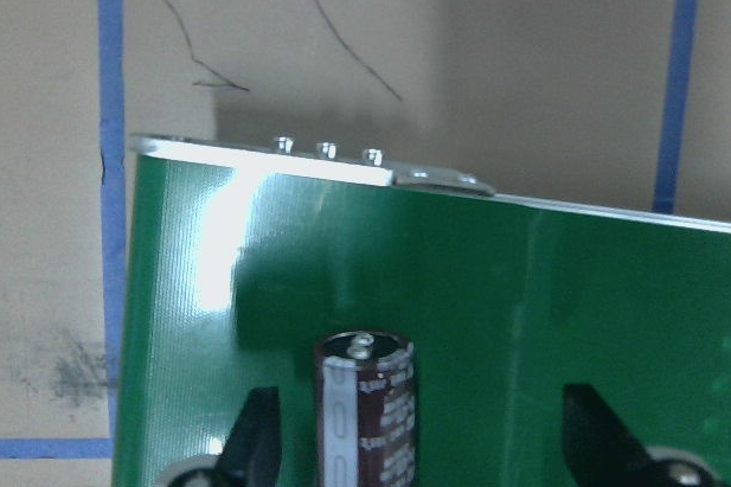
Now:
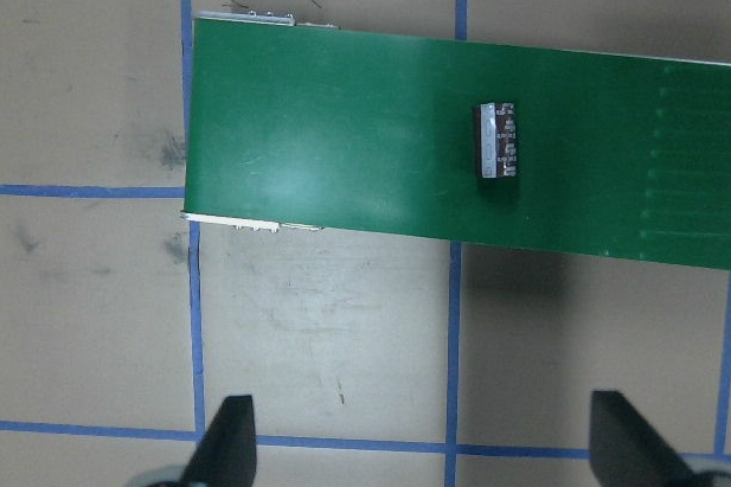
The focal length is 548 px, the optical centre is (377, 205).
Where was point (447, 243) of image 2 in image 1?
out of view
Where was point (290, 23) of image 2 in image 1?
[382, 179]
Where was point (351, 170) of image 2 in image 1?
out of view
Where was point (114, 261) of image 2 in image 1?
out of view
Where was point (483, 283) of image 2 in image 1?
out of view
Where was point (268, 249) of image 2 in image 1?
out of view
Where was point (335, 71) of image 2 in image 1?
[480, 291]
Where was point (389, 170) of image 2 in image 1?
out of view
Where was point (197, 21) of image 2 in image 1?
[144, 164]
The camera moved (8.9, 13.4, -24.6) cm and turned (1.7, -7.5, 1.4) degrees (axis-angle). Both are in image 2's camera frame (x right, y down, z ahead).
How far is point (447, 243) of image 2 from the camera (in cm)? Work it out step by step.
Match in image 1: out of view, so can't triangulate
Depth ≈ 49.3 cm
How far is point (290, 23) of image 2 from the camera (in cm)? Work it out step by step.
Match in image 1: (382, 179)
Lens distortion: small
With the camera's turn undone = (382, 179) rotated by (-1.7, 7.5, -1.4) degrees = (454, 194)
Shift in y = 194 - 23 = 171 px
Pixels from centre = 194 - 205 = -11 px
Depth = (focal length * move down - pixels from centre * move ahead) / shift = (548 * 13.4 - (-11) * (-24.6)) / 171 = (7343.2 - 270.6) / 171 = 7072.6 / 171 = 41.4 cm
